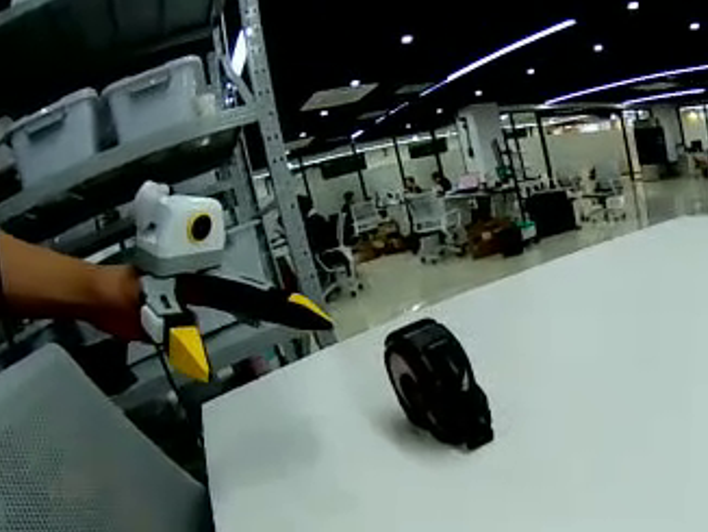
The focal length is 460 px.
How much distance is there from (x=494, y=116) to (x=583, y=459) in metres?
5.831

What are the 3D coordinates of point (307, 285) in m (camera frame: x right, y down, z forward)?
(-0.114, 0.045, 1.119)

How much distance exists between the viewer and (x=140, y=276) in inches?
15.02

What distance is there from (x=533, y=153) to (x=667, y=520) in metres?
5.847

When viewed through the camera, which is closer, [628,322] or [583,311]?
[628,322]

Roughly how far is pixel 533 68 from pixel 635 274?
5686 mm

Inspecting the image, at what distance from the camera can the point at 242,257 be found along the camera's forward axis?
1.278m

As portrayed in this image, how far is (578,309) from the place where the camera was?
0.523 meters

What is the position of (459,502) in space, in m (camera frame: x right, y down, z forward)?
(0.061, 0.146, 0.251)

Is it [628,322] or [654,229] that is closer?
[628,322]

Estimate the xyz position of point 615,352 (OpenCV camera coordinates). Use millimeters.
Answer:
(244, 76, 376)

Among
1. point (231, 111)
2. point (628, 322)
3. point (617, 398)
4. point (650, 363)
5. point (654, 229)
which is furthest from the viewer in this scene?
point (231, 111)

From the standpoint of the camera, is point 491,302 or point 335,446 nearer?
point 335,446

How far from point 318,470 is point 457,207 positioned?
5.109m

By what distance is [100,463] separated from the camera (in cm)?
26.6

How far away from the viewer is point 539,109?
5354 millimetres

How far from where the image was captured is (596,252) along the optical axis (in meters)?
0.787

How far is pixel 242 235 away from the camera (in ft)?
4.195

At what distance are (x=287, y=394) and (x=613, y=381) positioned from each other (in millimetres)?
371

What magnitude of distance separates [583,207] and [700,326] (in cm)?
503.5

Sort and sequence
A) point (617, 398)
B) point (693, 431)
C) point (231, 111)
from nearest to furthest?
point (693, 431) < point (617, 398) < point (231, 111)

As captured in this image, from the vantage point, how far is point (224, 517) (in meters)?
0.314

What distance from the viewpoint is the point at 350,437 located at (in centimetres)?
38.1
